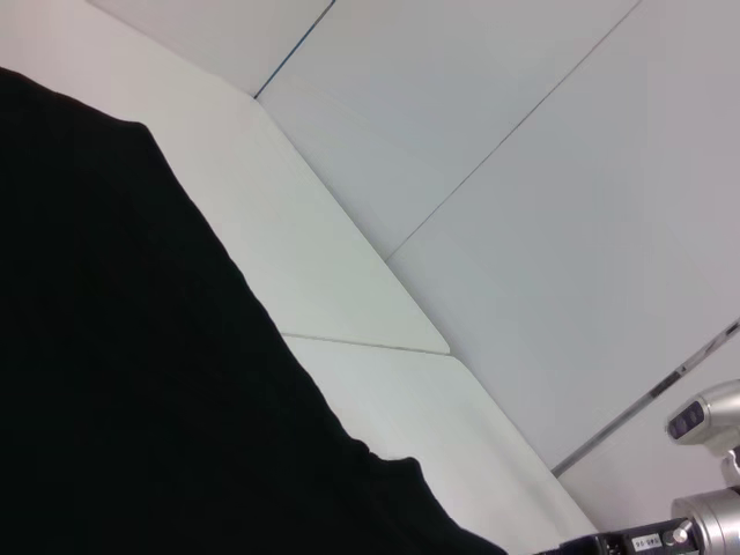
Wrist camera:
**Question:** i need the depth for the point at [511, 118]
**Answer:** About 96.3cm.

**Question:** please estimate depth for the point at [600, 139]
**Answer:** About 89.7cm.

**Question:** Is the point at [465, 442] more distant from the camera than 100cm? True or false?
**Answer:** False.

